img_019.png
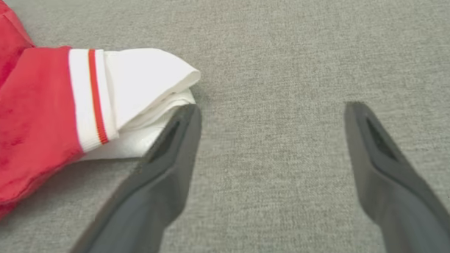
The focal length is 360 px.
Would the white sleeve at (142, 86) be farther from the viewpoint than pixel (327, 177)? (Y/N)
Y
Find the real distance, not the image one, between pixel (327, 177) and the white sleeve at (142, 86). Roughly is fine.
106 millimeters
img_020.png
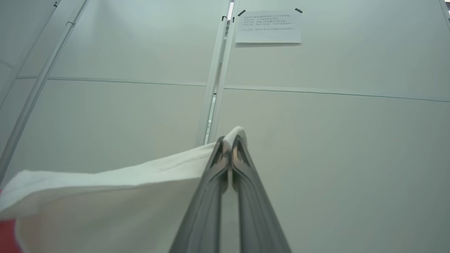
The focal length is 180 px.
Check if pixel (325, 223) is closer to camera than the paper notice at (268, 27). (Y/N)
Y
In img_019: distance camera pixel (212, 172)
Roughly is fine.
185 millimeters
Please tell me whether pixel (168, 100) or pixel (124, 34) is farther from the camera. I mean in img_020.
Pixel (124, 34)
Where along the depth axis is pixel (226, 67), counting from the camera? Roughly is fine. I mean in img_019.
231 millimeters
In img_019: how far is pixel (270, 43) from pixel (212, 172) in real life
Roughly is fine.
100 millimeters
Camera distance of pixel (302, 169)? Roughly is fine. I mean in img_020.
662 millimeters
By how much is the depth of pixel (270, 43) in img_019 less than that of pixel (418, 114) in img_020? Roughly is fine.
419 millimeters
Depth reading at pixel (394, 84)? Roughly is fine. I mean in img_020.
716 millimeters
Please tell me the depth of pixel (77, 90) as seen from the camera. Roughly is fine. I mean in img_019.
198 millimeters
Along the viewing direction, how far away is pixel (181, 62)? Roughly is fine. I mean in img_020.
929 millimeters
